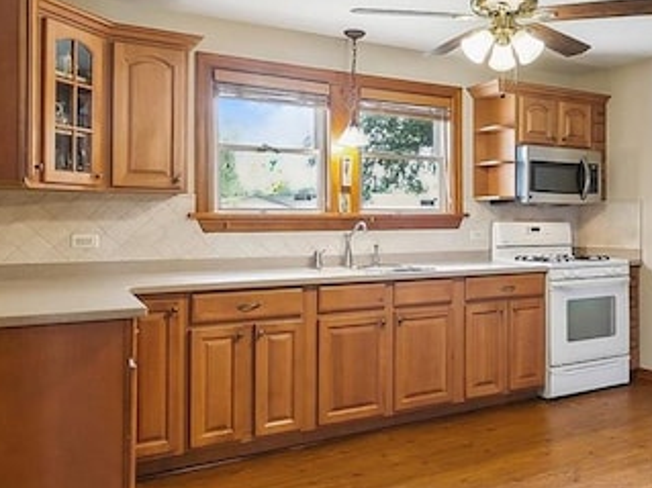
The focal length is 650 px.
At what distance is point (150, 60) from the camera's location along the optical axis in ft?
11.3

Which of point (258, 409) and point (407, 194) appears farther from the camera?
point (407, 194)

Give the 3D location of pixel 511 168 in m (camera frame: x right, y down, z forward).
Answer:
(1.32, -0.53, 4.45)

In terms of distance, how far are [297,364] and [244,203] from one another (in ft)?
3.62

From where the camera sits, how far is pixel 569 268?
425 centimetres

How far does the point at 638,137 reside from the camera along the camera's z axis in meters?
4.64

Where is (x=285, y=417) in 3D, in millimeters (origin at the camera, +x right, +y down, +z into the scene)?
(-197, 905, 3455)

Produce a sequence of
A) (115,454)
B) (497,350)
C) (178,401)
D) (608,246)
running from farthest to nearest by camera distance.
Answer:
(608,246) > (497,350) > (178,401) > (115,454)

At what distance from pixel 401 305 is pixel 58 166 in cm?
188

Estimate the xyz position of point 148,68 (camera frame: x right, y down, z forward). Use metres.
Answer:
(-0.88, -0.89, 3.44)

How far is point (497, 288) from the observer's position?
406 cm

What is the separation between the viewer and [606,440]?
134 inches

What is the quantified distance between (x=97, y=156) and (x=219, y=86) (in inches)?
37.0

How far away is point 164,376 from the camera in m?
3.19

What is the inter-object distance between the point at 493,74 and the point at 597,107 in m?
0.88

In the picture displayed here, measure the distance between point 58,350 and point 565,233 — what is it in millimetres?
3836

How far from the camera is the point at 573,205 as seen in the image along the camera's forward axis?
4996mm

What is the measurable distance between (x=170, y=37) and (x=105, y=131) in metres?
0.59

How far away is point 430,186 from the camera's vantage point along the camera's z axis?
15.2 ft

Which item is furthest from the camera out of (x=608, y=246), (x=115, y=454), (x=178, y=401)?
(x=608, y=246)

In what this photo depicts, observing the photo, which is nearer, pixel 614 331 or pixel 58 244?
pixel 58 244

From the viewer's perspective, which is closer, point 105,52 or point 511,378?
point 105,52

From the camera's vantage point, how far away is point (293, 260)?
162 inches
